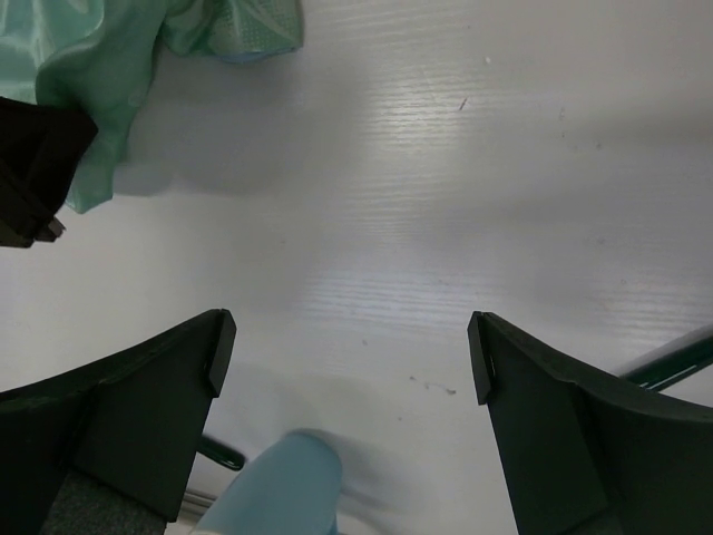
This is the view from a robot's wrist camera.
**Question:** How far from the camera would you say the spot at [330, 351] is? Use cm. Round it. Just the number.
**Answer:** 30

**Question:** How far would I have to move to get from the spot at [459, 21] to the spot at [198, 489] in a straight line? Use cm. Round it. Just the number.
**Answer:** 46

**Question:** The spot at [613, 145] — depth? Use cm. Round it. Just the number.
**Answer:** 20

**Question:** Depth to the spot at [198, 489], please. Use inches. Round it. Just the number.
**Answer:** 17

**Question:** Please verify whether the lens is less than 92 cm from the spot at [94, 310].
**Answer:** yes

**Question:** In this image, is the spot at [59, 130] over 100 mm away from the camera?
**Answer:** yes

